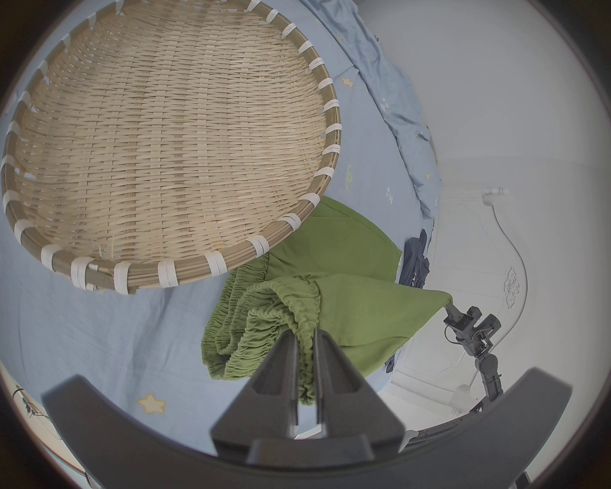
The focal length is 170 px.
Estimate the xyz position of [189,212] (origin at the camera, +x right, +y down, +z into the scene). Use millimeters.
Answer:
(-97, -27, 120)

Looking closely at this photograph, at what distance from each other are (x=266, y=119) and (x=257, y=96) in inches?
1.14

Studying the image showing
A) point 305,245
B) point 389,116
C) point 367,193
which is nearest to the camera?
point 305,245

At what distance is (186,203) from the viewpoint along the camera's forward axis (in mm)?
119

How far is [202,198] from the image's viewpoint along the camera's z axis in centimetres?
12.8

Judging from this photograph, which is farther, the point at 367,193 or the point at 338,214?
the point at 367,193

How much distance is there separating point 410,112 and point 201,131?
26.15 inches

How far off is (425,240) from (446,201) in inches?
23.43

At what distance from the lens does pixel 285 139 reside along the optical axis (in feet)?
0.517

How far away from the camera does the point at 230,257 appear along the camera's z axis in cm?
8.3

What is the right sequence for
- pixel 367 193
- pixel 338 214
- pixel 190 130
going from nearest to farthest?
pixel 190 130
pixel 338 214
pixel 367 193

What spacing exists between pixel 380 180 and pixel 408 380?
1.017 meters

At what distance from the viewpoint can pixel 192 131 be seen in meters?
0.115

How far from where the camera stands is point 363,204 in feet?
1.055

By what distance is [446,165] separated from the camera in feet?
3.854

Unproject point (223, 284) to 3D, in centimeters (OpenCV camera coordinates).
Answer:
(-8.3, 4.0, 15.5)

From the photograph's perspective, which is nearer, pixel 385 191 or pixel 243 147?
pixel 243 147

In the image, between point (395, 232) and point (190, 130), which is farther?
point (395, 232)

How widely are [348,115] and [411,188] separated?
457 mm

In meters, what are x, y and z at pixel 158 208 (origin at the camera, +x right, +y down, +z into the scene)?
(-0.118, -0.029, 0.103)

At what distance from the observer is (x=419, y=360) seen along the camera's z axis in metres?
0.674

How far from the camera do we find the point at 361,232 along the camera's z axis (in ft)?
1.006

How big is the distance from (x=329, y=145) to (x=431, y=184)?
2.464 feet
